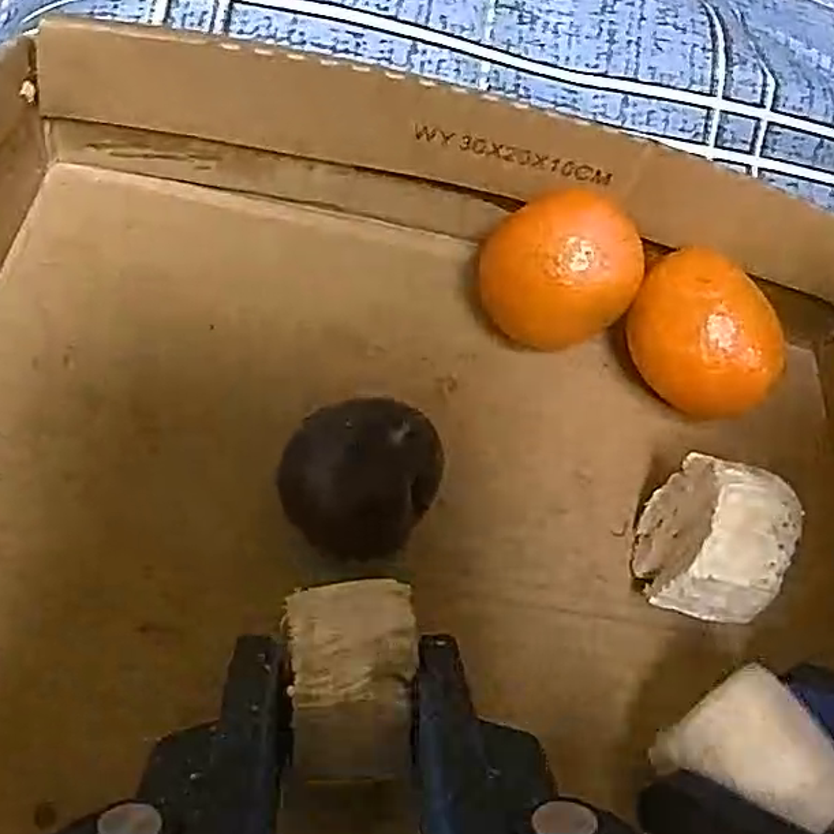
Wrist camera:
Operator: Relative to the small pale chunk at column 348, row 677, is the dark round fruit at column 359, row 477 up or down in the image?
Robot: up
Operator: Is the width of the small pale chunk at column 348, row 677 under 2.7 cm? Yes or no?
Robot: yes
